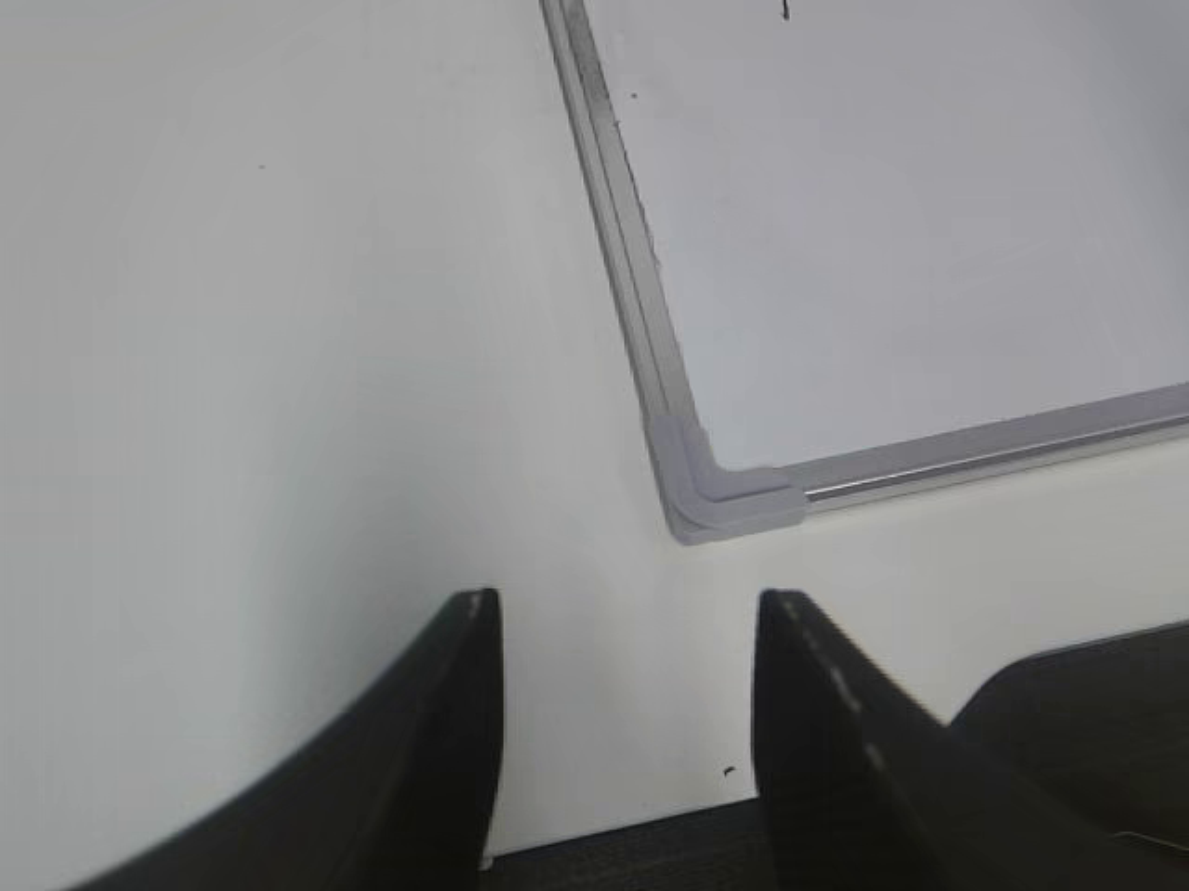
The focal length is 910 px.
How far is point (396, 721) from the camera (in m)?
0.086
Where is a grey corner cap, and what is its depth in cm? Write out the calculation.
Location: (719, 500)
Endpoints: (654, 451), (783, 524)
Apparent size = √((783 − 654)² + (524 − 451)²) = 148 px
Actual size ≈ 5.3 cm
Depth = focal length × actual size ÷ apparent size = 910 × 5.3 ÷ 148 = 32.6 cm
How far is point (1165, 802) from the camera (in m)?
0.284
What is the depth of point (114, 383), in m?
0.367
